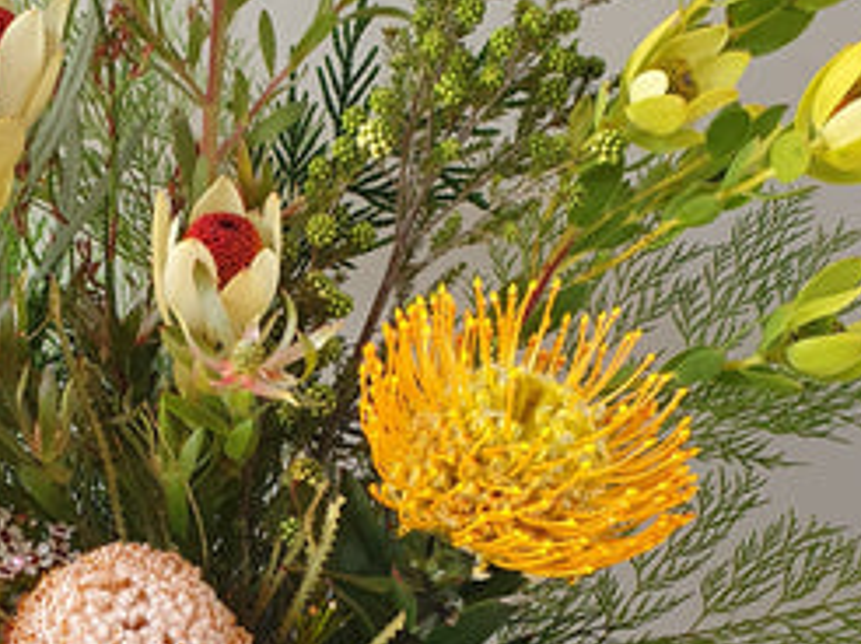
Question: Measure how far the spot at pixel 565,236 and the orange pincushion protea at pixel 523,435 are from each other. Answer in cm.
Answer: 11.7

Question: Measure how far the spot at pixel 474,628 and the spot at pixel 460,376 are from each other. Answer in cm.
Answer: 11.1

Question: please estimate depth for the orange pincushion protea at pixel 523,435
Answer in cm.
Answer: 86.1

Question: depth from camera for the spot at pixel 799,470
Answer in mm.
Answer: 1375

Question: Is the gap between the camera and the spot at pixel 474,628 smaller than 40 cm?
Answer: no

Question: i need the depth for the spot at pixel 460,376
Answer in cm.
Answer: 86.7

